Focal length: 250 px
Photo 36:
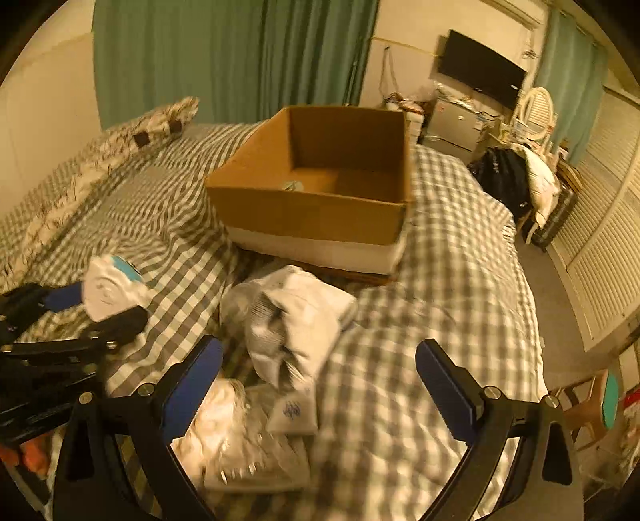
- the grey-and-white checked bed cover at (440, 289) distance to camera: 21.2 cm
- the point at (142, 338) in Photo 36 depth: 16.1 cm
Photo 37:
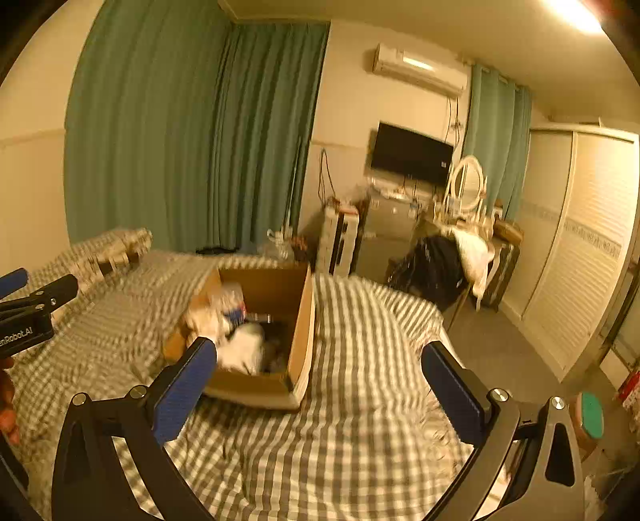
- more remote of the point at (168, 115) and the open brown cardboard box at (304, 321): the point at (168, 115)
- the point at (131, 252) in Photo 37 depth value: 54.2 cm
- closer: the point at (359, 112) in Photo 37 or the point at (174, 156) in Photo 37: the point at (174, 156) in Photo 37
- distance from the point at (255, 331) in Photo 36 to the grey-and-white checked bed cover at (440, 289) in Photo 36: 17.1 cm
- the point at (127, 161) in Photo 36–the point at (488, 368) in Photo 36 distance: 71.7 cm
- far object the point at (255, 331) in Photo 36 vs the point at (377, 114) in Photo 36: the point at (377, 114) in Photo 36
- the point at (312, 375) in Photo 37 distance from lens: 34.4 cm
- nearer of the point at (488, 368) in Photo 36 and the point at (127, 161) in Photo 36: the point at (488, 368) in Photo 36
